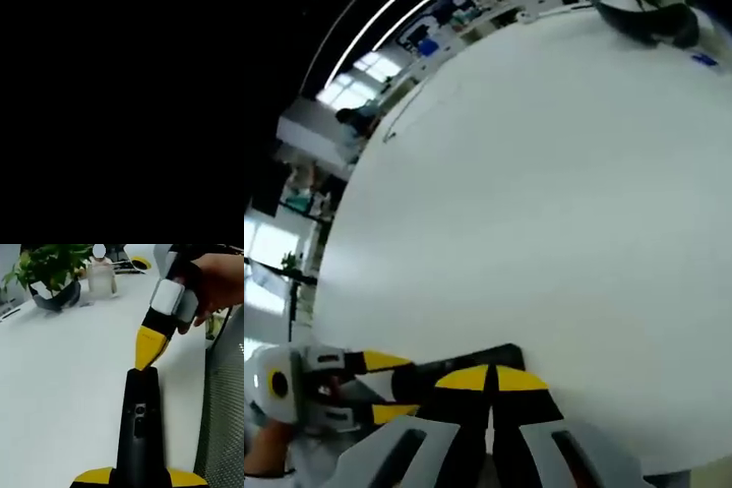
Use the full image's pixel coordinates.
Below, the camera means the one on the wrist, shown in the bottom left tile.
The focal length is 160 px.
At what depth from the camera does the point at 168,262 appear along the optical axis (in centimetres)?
12.5

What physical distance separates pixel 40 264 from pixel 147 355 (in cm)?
56.6

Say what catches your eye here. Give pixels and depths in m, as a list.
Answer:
- remote control [140, 436]: 0.114 m
- white table [18, 396]: 0.207 m
- potted plant [53, 269]: 0.479 m

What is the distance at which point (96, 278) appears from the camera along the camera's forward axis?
0.50m

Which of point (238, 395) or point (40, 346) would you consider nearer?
point (238, 395)

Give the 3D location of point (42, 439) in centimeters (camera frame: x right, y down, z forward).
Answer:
(-8.8, 7.5, 14.9)

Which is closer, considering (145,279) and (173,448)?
(173,448)

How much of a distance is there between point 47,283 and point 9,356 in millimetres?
344

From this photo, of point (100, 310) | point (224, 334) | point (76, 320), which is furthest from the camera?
point (100, 310)

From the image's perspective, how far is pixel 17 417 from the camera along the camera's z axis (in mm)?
176

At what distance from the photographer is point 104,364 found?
0.785 feet

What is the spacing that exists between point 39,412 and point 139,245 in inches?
8.78

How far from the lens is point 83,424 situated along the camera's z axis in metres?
0.16

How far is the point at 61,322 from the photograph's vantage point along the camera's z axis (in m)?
0.41

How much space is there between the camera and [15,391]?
0.21 metres

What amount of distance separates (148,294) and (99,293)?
0.18 m

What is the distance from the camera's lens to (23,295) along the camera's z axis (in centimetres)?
206.7

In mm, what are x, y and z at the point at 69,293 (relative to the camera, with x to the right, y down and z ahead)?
(-191, -260, 526)
